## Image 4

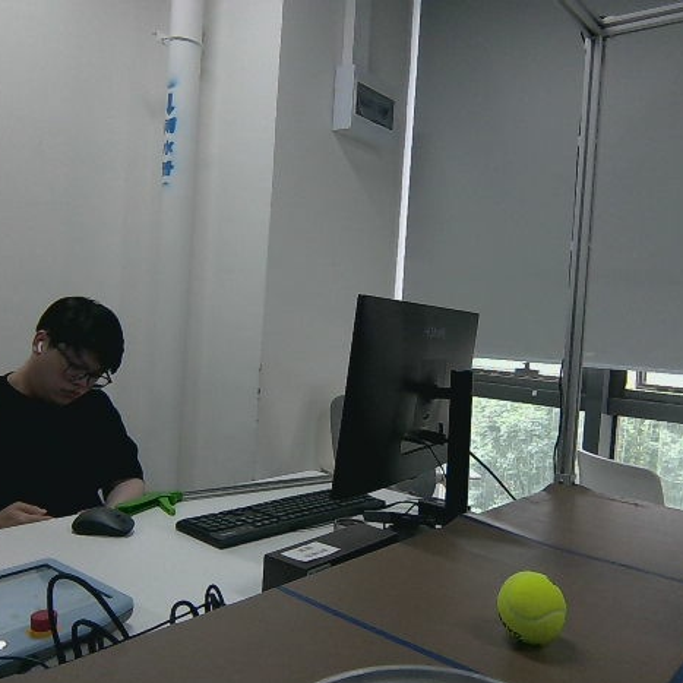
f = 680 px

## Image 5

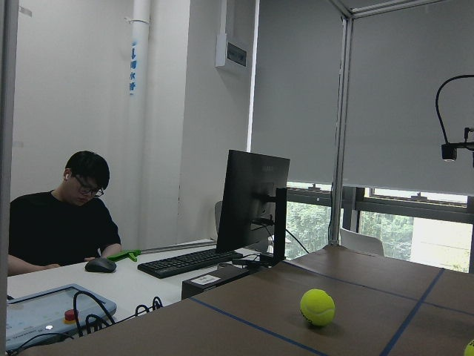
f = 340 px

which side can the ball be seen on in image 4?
right

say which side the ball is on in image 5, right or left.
right

